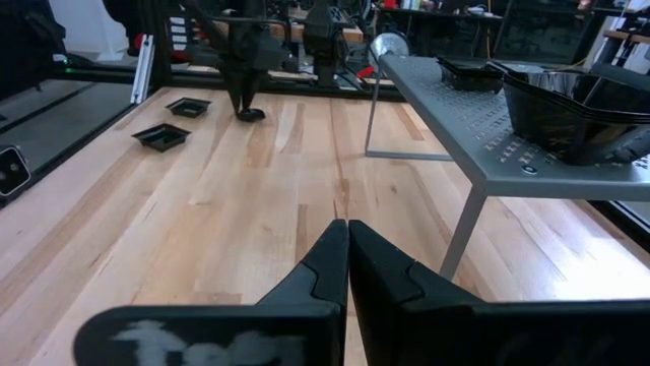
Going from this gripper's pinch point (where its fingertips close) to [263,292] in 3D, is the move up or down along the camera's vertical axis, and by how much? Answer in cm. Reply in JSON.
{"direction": "down", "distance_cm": 7.8}

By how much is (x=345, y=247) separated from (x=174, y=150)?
0.470 meters

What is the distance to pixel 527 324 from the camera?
0.112 feet

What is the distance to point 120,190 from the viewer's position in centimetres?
39.8

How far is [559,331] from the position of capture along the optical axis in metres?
0.034

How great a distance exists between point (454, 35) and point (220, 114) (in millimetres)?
3663

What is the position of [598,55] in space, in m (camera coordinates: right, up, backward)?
(2.860, 1.308, -3.347)

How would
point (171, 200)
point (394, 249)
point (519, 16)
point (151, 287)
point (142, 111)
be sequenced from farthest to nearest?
point (519, 16) > point (142, 111) > point (171, 200) > point (151, 287) > point (394, 249)

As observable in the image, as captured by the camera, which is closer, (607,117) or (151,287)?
(607,117)

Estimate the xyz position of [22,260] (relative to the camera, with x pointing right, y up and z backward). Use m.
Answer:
(-0.272, -0.071, -0.296)

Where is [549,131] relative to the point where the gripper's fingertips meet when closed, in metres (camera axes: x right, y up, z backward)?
(0.131, 0.050, -0.092)

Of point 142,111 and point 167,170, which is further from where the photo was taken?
point 142,111

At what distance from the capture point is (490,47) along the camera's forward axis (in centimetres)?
361.0

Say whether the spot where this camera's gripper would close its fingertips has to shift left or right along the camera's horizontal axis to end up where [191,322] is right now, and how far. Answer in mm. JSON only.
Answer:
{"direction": "left", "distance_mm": 24}

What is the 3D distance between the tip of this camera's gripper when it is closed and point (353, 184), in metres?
0.344

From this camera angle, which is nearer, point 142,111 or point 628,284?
point 628,284

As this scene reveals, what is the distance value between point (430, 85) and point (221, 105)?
18.00 inches

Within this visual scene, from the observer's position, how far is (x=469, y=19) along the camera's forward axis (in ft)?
11.358

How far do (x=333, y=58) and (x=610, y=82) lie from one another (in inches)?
21.33

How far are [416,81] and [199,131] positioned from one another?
0.368 m

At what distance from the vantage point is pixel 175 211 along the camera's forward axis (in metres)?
0.371

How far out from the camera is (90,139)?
0.497m

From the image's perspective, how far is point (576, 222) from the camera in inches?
16.41

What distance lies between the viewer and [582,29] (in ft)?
11.480

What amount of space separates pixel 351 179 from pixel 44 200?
370mm

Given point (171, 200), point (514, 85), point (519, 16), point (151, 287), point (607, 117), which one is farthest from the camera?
point (519, 16)

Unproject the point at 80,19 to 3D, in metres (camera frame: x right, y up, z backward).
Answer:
(-2.105, 1.424, -2.845)
